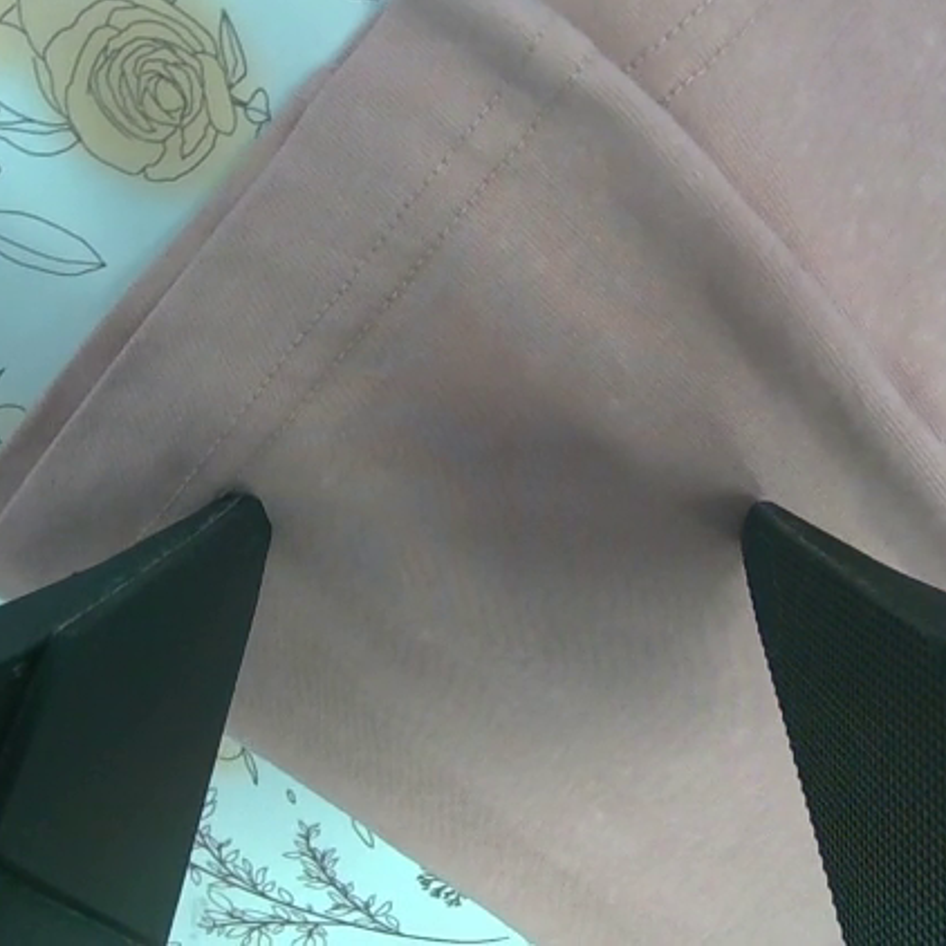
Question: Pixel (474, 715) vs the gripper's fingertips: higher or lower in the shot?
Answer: lower

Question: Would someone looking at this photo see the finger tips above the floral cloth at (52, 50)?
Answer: no

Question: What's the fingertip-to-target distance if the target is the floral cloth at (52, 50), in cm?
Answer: 9.9

